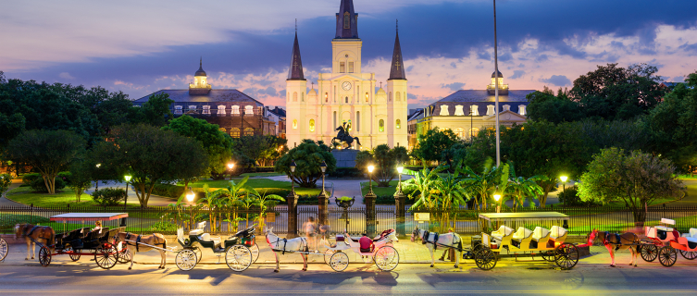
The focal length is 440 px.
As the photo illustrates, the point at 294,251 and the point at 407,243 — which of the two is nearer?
the point at 294,251

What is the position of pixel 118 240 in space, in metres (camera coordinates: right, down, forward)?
(-6.90, 2.80, 13.31)

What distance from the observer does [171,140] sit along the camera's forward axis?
27.5m

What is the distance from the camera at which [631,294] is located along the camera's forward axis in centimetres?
1077

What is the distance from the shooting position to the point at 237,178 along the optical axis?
166 ft

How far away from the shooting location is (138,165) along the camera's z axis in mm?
26234

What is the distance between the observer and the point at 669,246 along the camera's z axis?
13445 mm

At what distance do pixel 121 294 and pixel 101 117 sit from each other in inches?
2790

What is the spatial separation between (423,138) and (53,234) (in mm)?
61939

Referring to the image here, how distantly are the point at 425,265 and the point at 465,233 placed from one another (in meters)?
4.99

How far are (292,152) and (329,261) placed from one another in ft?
80.1

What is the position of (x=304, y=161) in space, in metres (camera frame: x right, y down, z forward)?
(-3.51, 1.08, 35.72)

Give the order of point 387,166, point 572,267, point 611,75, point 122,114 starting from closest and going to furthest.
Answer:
point 572,267 → point 387,166 → point 611,75 → point 122,114

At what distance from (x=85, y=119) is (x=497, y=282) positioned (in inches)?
2392

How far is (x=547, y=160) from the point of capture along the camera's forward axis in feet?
90.4

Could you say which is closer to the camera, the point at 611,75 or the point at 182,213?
the point at 182,213

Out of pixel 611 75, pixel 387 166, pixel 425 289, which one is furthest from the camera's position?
pixel 611 75

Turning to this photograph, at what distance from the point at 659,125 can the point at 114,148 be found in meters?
40.5

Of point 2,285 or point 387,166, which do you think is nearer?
point 2,285

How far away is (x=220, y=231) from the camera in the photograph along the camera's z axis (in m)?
18.2

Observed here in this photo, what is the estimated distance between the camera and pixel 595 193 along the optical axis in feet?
67.7

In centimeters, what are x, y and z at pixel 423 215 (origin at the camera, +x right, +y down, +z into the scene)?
(296, 269, 1750)

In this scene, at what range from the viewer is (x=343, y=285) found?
11.6 m
